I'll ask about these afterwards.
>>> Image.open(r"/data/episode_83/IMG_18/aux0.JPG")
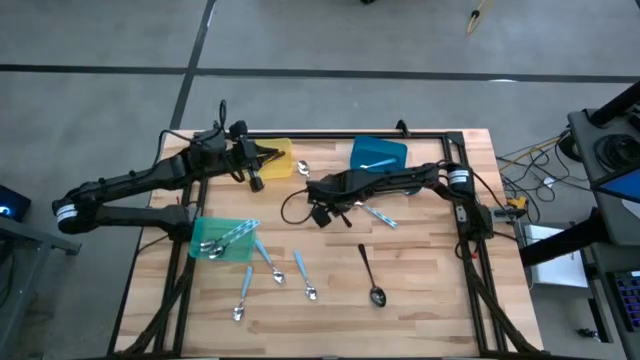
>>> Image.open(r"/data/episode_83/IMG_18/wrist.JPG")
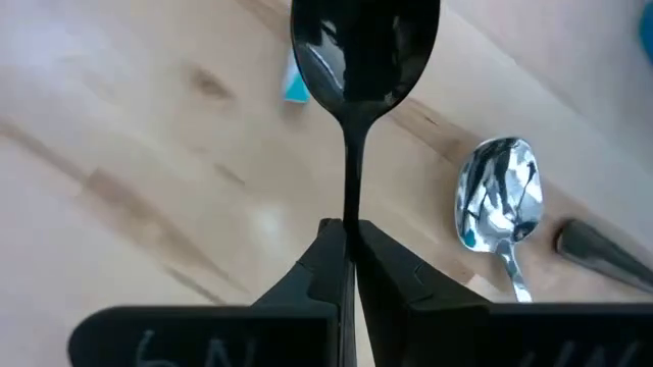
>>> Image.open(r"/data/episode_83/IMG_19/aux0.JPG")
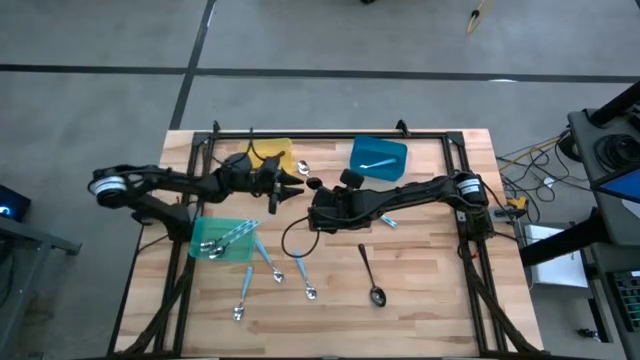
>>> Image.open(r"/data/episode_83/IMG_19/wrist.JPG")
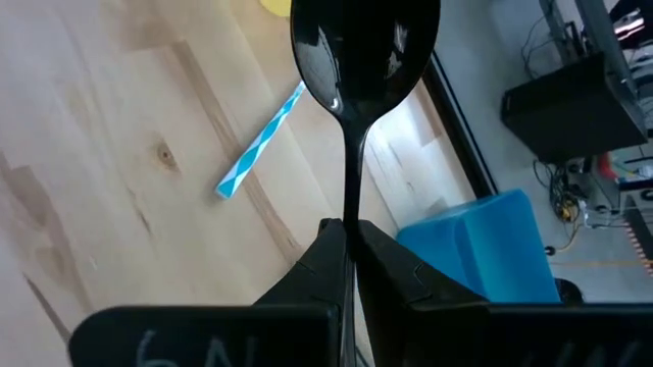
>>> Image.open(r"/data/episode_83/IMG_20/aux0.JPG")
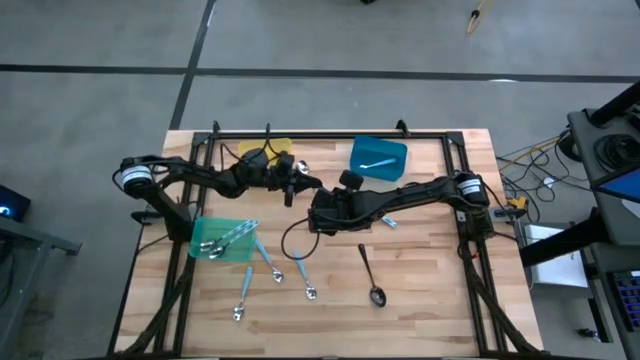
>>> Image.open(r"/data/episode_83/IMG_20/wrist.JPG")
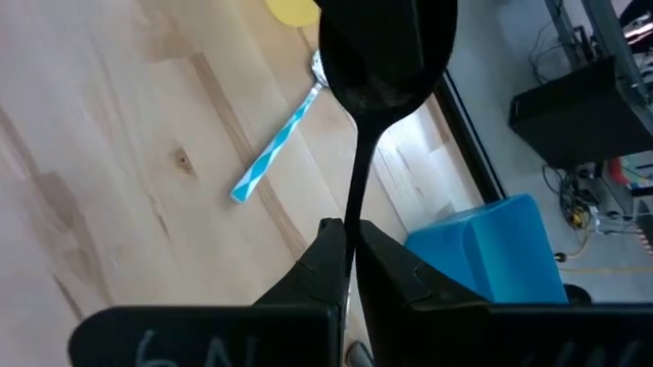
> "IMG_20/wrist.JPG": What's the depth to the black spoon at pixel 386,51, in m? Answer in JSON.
{"estimate_m": 0.089}
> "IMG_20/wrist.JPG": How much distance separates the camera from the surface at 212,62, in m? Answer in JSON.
{"estimate_m": 0.235}
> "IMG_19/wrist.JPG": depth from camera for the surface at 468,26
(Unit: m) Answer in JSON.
{"estimate_m": 2.166}
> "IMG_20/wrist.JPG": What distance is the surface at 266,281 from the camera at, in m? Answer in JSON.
{"estimate_m": 0.224}
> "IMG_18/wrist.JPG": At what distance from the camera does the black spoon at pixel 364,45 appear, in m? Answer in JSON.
{"estimate_m": 0.091}
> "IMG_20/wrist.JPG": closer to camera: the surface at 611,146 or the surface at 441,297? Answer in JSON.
{"estimate": "surface at 441,297"}
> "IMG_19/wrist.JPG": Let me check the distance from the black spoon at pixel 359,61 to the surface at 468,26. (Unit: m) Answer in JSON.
{"estimate_m": 2.481}
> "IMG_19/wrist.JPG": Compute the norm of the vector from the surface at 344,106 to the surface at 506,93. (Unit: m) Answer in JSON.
{"estimate_m": 2.541}
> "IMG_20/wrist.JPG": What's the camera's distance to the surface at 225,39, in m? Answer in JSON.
{"estimate_m": 0.245}
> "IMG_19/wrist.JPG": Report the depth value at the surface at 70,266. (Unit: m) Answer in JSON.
{"estimate_m": 0.167}
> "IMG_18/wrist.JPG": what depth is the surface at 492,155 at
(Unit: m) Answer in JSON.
{"estimate_m": 0.141}
